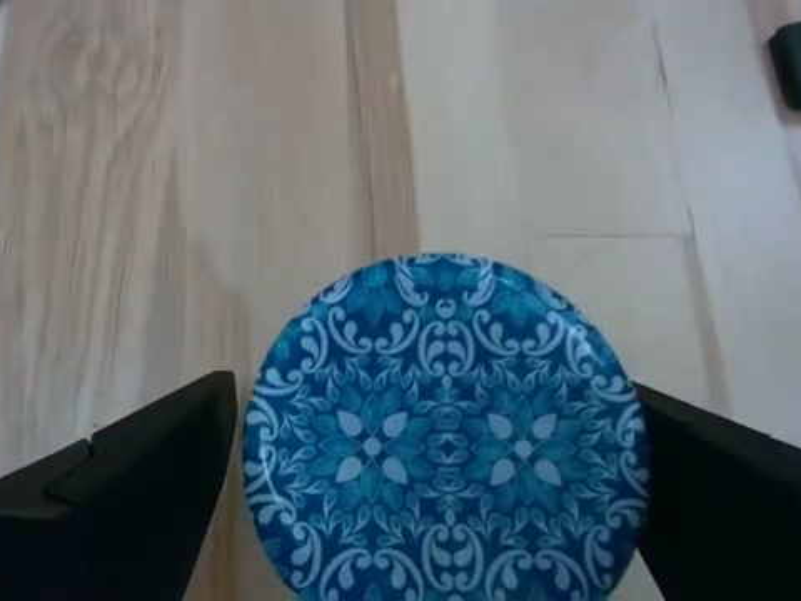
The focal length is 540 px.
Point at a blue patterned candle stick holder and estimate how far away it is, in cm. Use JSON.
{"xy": [448, 424], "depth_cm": 8.6}
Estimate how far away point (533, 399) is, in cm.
8.6
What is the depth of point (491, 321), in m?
0.088
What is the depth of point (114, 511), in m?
0.064
